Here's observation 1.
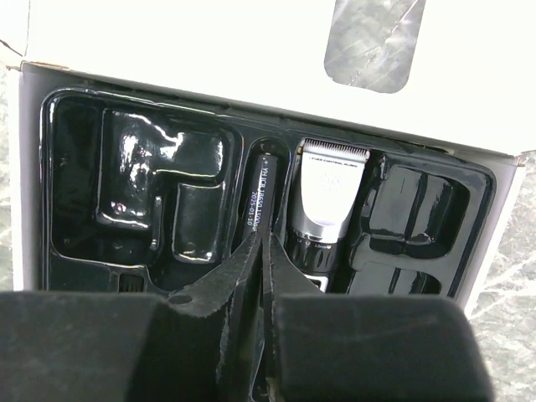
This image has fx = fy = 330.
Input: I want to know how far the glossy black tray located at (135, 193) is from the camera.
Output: ~22.4 centimetres
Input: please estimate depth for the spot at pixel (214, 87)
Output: ~16.3 centimetres
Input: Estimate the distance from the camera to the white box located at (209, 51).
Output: ~15.9 centimetres
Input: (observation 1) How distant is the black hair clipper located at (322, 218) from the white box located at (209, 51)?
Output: ~11.0 centimetres
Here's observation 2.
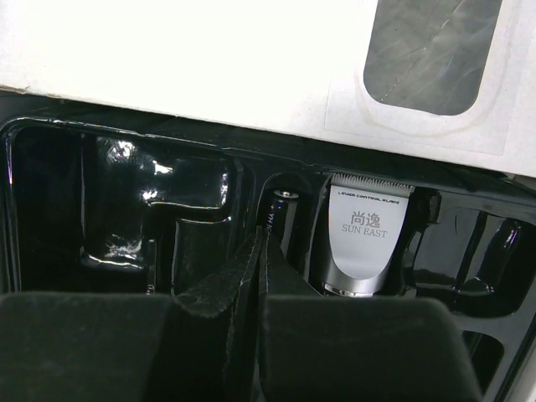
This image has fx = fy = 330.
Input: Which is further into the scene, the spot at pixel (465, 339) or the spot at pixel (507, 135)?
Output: the spot at pixel (465, 339)
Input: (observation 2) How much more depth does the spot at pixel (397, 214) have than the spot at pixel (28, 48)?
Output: ~4.4 centimetres
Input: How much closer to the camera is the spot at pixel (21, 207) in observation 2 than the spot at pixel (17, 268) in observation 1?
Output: 4.1 centimetres
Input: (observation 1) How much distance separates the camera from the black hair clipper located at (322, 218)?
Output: ~19.8 centimetres
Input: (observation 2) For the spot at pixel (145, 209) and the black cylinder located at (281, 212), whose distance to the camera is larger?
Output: the spot at pixel (145, 209)
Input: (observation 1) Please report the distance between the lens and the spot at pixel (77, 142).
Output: ~19.7 centimetres
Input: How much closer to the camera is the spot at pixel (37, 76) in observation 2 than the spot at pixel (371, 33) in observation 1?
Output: 9.6 centimetres
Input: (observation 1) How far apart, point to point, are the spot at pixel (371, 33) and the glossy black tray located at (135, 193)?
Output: ~18.9 centimetres
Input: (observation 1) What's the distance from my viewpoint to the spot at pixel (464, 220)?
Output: ~19.2 centimetres
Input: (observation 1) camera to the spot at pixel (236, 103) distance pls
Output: ~17.0 centimetres
